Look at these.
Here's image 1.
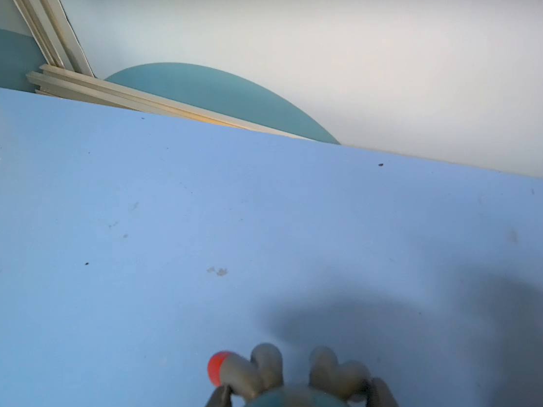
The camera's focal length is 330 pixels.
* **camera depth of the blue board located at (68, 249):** 18.0 centimetres
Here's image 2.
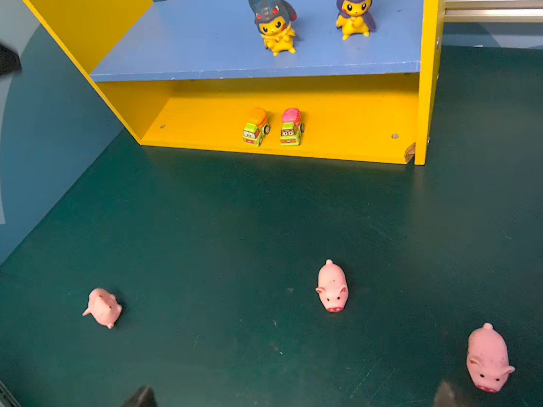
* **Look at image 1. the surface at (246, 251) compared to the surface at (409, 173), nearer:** the surface at (246, 251)
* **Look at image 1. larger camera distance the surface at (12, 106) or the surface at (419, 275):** the surface at (12, 106)
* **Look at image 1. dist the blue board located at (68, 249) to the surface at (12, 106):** 16.6 centimetres
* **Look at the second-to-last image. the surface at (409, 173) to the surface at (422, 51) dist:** 11.5 centimetres
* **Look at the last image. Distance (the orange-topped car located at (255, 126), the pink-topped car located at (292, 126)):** 6.1 centimetres
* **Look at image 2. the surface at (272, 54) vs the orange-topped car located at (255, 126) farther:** the orange-topped car located at (255, 126)
